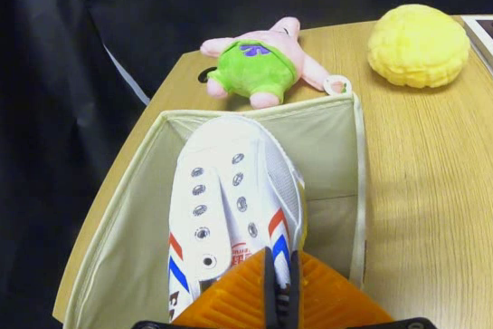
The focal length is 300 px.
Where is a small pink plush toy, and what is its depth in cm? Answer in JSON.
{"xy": [264, 61], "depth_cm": 41.9}
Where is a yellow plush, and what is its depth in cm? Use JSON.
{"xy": [417, 43], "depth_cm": 36.2}
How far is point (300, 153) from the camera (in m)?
0.263
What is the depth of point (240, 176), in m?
0.154
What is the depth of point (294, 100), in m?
0.489
